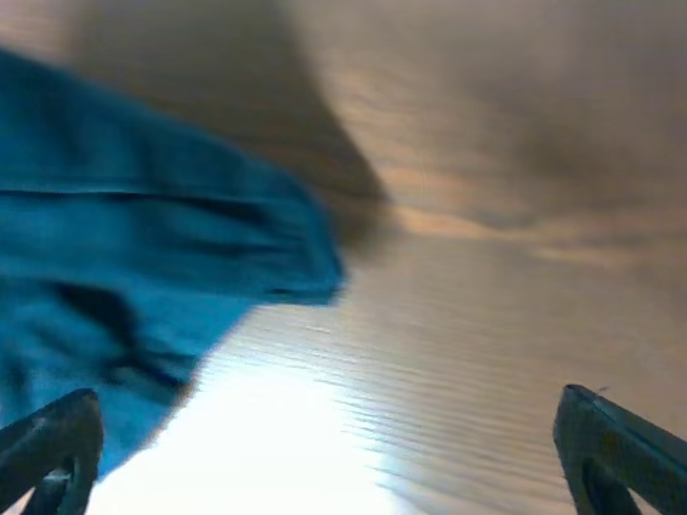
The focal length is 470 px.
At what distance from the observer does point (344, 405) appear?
31.7cm

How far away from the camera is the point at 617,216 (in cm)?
30.9

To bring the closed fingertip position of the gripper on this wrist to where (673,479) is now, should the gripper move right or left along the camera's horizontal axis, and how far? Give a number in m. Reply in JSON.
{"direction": "right", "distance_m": 0.050}

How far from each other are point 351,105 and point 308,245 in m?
0.113

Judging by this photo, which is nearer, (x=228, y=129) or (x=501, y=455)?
(x=501, y=455)

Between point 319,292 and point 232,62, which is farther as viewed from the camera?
point 232,62

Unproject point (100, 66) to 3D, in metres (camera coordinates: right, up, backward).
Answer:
(-0.201, 0.158, -0.373)

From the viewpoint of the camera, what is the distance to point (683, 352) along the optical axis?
29.5 centimetres

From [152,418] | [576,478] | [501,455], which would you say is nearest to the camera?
[576,478]

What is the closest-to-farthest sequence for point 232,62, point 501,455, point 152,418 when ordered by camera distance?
point 501,455
point 152,418
point 232,62

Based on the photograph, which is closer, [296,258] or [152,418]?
[296,258]

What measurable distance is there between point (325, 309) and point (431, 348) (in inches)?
3.01

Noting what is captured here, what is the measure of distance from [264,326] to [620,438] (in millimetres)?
272

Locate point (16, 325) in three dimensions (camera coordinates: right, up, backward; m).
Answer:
(-0.249, -0.052, -0.341)

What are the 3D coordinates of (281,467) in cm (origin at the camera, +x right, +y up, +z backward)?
(-4.3, -14.4, -31.7)

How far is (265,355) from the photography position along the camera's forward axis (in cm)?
32.7

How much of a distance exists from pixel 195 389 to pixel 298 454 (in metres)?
0.087

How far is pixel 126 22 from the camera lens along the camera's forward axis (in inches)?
14.77

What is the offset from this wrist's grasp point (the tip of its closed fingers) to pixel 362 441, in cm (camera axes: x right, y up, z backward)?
(1.7, -8.9, -21.7)

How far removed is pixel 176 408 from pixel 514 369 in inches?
9.28

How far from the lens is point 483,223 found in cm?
32.0

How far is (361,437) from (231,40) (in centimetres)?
31.2

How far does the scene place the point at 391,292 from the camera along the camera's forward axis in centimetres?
32.2

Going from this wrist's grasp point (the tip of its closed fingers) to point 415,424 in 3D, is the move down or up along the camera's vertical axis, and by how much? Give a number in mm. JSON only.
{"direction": "down", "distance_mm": 76}

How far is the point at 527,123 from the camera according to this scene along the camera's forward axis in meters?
0.324

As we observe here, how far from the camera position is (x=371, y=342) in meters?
0.319

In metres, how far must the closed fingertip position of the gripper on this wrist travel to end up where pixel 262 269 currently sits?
0.223
